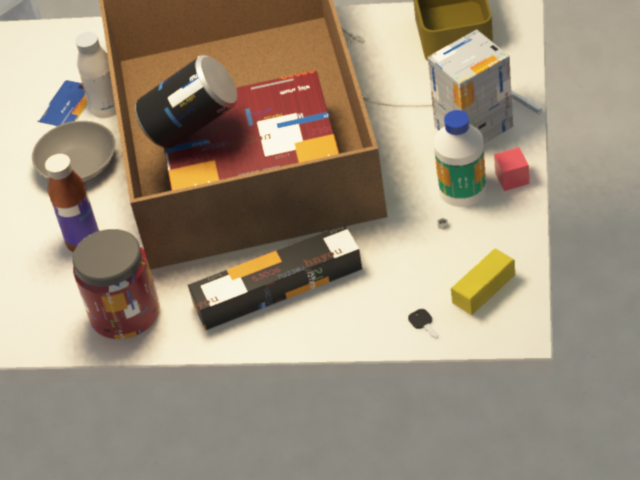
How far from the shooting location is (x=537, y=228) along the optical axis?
204.9 cm

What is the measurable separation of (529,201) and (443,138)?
0.464ft

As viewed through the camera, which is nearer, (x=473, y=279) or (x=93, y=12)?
(x=473, y=279)

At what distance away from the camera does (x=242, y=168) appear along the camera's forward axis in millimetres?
2091

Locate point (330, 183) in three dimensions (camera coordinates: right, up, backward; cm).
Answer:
(1.3, 6.8, -203.1)

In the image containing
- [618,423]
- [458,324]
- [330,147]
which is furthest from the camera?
[618,423]

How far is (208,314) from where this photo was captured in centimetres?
198.6

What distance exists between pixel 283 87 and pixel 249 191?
0.669ft

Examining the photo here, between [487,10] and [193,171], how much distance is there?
46.6 centimetres

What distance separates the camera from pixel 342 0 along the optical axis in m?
3.33

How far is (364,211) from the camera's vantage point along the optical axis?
6.813 feet

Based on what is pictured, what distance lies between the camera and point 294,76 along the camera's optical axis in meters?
2.17

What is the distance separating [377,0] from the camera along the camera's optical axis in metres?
3.32

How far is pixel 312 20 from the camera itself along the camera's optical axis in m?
2.36

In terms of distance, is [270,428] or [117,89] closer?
[117,89]

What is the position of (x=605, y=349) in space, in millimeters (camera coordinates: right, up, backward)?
(452, -173, -2678)

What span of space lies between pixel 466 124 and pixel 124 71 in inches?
21.86
